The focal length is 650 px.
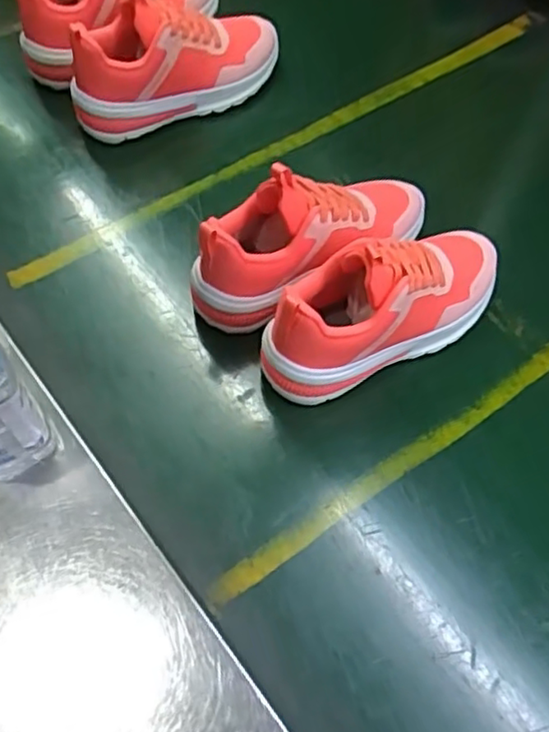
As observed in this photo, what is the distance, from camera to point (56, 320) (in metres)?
0.60

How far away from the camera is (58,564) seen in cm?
44.9

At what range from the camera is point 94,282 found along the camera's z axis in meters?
0.61

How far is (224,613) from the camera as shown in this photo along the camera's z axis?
1.508 feet

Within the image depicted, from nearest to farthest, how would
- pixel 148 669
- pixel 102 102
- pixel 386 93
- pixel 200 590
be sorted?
1. pixel 148 669
2. pixel 200 590
3. pixel 102 102
4. pixel 386 93

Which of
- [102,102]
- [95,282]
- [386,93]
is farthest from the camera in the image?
[386,93]

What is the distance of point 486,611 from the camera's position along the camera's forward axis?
1.550ft

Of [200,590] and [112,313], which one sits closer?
[200,590]

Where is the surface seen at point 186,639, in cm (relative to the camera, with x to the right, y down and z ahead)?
(-6.0, 18.8, 42.7)

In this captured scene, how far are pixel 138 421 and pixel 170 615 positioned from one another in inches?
6.68

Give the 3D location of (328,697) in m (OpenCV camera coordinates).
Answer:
(0.038, 0.231, 0.436)

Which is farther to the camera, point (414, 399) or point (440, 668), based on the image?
point (414, 399)

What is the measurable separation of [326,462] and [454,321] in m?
0.17

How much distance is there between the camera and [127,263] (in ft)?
2.04

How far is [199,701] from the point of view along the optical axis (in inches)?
16.05

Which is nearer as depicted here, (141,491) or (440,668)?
(440,668)

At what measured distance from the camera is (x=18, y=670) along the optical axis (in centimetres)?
41.7

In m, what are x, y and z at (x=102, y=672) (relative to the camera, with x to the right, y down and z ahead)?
(-0.117, 0.208, 0.419)

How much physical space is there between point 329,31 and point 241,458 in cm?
73.1

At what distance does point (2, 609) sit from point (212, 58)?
566 millimetres

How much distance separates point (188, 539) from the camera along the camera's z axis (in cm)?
49.3

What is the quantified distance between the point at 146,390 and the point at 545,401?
34.3 centimetres

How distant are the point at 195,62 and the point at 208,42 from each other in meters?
0.02
